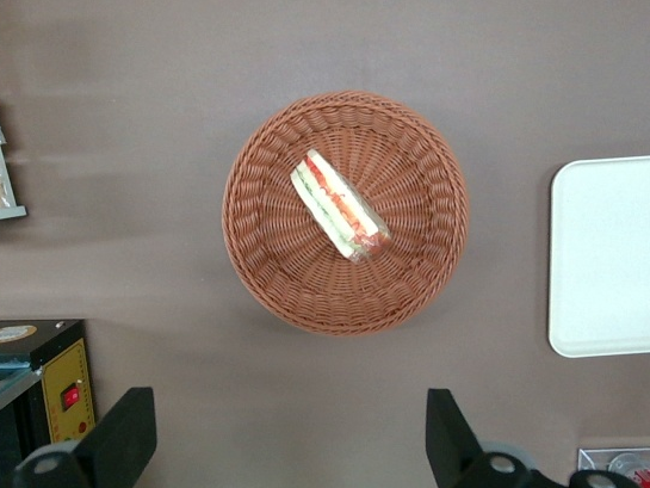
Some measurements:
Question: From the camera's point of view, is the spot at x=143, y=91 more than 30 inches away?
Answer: no

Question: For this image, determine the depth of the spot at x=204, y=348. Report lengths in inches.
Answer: 25.4

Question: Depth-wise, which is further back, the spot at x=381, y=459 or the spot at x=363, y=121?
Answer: spot at x=381, y=459

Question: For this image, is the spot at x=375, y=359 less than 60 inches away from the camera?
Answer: yes

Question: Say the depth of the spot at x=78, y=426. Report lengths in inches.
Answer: 24.0

